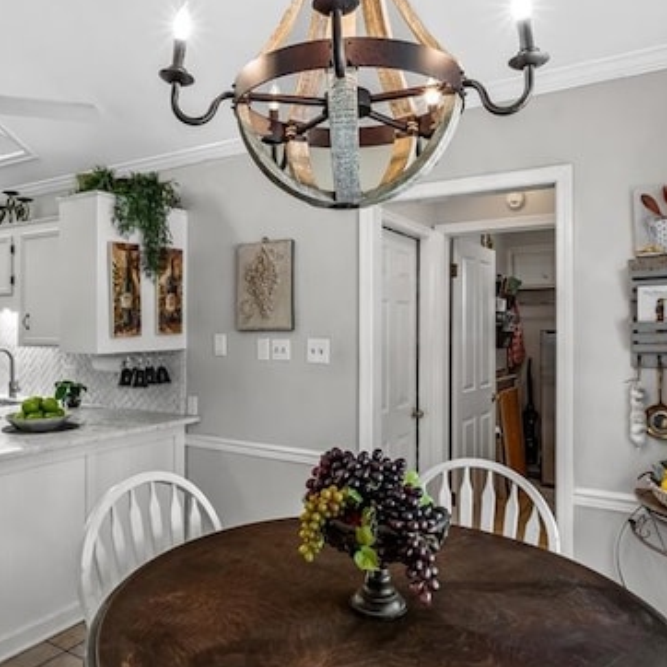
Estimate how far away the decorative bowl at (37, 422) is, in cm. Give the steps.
Opposite edges: (7, 421), (69, 423)
Physical span ≈ 31.1 cm
Apparent span = √((69 - 7)² + (423 - 421)²) = 62 px
Focal length ≈ 620 px
Depth = focal length × physical span / apparent span = 620 × 31.1 / 62 = 311.0 cm
